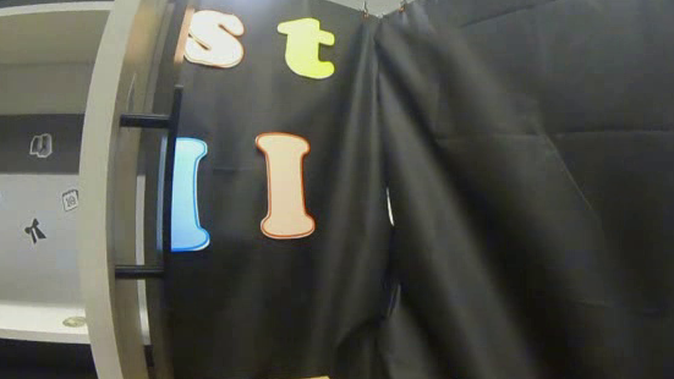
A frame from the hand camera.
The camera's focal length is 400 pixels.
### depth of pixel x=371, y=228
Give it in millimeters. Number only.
1136

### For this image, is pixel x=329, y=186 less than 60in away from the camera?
yes

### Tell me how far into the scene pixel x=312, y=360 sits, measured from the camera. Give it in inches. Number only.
40.6

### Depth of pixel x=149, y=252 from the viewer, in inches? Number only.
15.5

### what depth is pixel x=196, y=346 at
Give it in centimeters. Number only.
85.0

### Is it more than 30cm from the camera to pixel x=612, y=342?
yes

